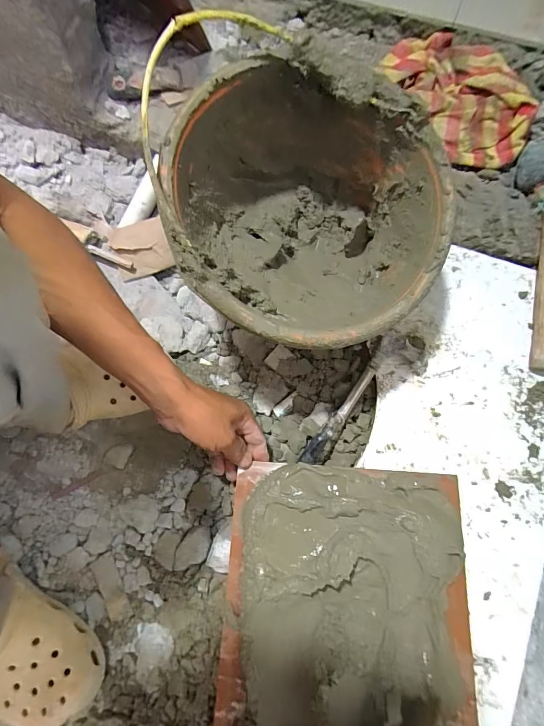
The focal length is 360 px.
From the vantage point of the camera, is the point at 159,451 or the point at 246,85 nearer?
the point at 246,85

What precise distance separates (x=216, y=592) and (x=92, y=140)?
2.263 feet

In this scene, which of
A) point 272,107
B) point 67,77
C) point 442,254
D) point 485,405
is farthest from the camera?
point 67,77

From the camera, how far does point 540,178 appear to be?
1.535 feet

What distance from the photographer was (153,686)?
41.1 centimetres

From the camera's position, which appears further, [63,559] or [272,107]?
[63,559]

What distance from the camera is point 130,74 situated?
20.41 inches

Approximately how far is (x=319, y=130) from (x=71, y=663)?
65.6 cm

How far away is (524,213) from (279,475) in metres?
0.47

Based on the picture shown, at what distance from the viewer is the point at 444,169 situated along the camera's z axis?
1.117ft

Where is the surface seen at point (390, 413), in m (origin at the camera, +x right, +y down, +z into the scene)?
(0.145, 0.062, 0.445)

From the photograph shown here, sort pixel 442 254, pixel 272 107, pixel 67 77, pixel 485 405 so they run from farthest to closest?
pixel 67 77, pixel 485 405, pixel 272 107, pixel 442 254

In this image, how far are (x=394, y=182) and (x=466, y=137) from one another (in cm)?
22.2

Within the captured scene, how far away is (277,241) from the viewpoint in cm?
44.0

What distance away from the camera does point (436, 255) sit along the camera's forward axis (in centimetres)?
33.5

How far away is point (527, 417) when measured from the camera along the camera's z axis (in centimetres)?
42.7

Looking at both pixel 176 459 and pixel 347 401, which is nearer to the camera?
pixel 347 401

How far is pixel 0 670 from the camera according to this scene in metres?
0.40

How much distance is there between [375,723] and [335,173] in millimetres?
580

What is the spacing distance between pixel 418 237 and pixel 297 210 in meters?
0.17

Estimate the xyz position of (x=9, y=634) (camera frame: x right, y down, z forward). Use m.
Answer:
(-0.283, 0.292, 0.391)

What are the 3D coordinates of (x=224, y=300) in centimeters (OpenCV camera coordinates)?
(-4.3, -5.7, 32.6)

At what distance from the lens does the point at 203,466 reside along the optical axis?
49.6cm
